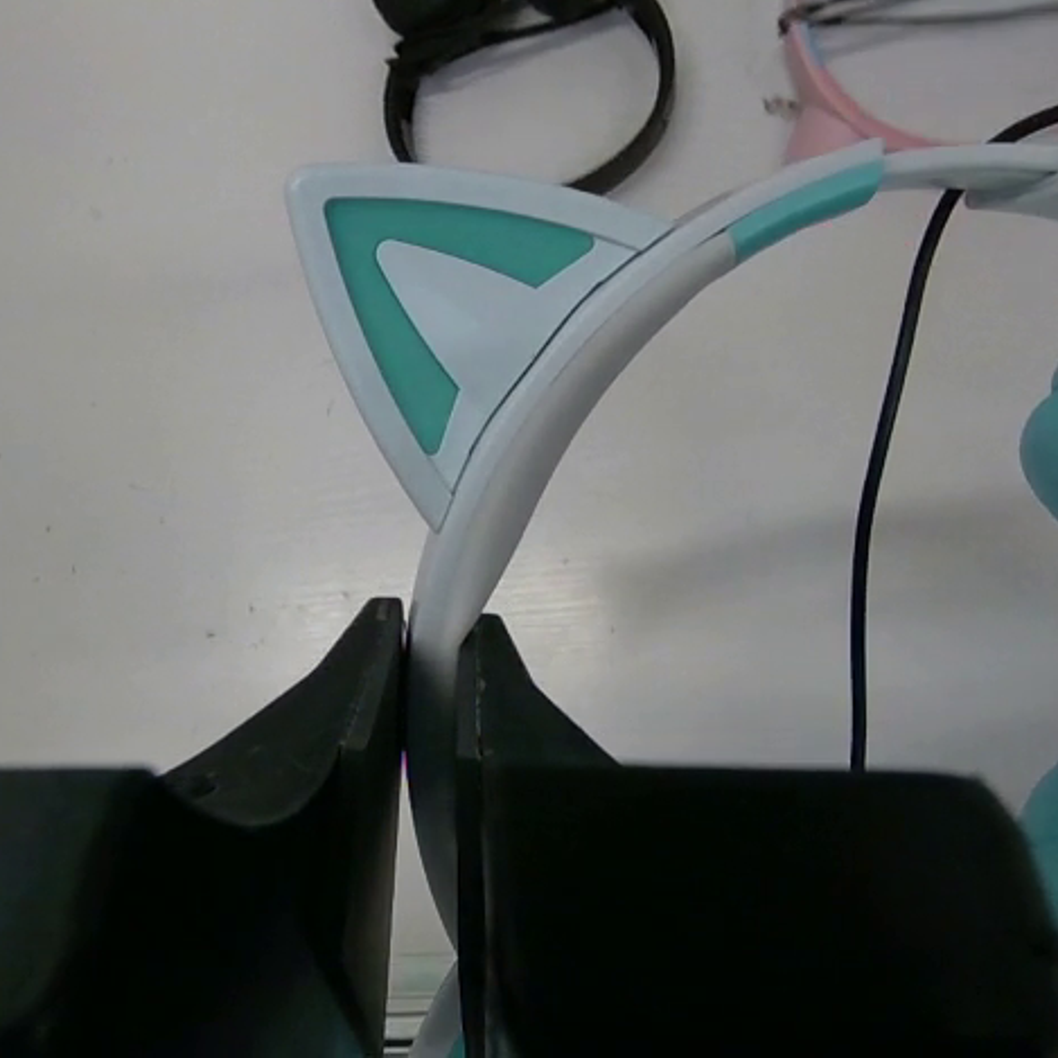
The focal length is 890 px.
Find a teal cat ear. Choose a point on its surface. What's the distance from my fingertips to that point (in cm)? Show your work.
Where the fingertips would meet: pixel (435, 624), depth ≈ 14.9 cm
Teal cat ear: pixel (443, 274), depth ≈ 12.3 cm
Forward = object depth - fingertip depth = 12.3 - 14.9 = -2.6 cm
Right of the fingertips ≈ 0.2 cm
Down from the fingertips ≈ -5.1 cm
Distance = sqrt(forward^2 + right^2 + down^2) = sqrt((-2.6)^2 + 0.2^2 + (-5.1)^2) = 5.7 cm
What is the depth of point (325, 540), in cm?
45.3
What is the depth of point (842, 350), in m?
0.414
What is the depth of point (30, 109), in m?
0.536
